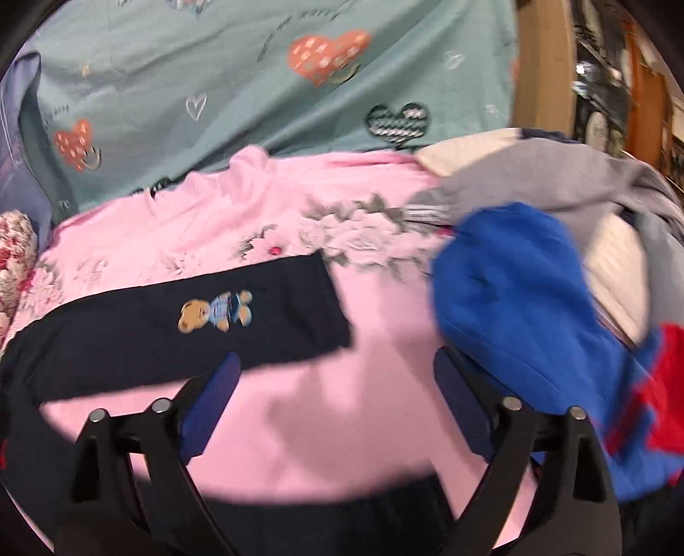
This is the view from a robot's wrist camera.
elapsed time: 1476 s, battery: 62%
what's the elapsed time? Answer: 1476 s
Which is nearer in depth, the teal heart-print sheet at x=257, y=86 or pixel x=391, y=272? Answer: pixel x=391, y=272
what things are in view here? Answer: clothes, printed fabric, gripper fingers
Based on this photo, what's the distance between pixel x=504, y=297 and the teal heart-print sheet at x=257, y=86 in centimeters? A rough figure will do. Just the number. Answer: 51
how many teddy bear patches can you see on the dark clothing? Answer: there's one teddy bear patch.
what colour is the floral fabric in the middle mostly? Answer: light pink
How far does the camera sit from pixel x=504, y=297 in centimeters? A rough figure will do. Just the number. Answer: 18
